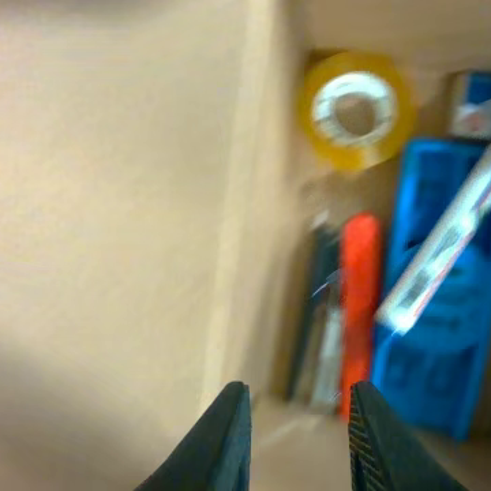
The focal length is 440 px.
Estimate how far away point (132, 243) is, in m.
0.15
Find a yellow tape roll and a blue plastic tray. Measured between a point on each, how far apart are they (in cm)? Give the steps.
Yellow tape roll: at (356, 115), depth ≈ 22.4 cm
Blue plastic tray: at (430, 362), depth ≈ 21.6 cm
Difference in the image plane ≈ 12.8 cm
Depth difference = 22.4 − 21.6 = 0.8 cm
Straight-line distance = √(difference in the image plane² + depth difference²) = √(12.8² + 0.8²) = 12.8 cm
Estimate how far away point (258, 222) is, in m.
0.17
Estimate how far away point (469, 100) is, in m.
0.21
